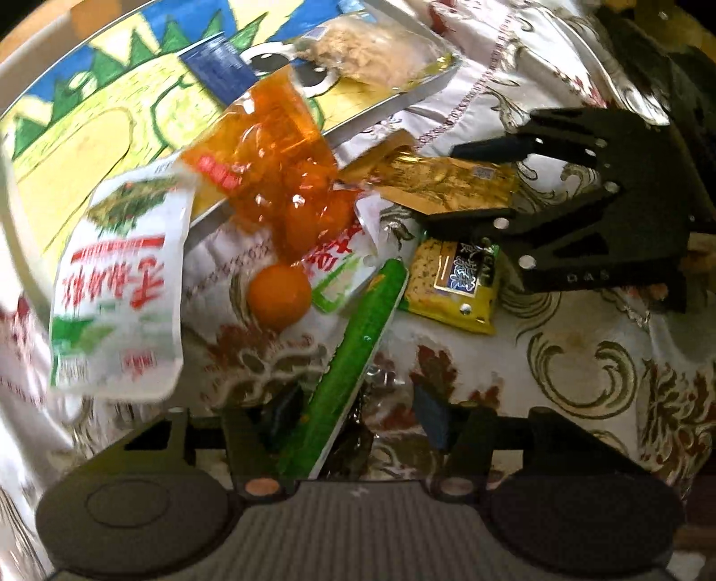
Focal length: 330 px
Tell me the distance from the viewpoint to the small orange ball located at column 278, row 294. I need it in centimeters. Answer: about 16.1 centimeters
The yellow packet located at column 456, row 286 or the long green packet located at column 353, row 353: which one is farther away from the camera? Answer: the yellow packet
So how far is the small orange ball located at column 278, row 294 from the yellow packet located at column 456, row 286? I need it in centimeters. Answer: about 9.3 centimeters
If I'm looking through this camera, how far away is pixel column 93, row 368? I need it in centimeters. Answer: about 12.1 centimeters
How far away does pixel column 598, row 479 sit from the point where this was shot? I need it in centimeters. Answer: about 5.0 centimeters
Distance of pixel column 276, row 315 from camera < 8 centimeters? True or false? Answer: false
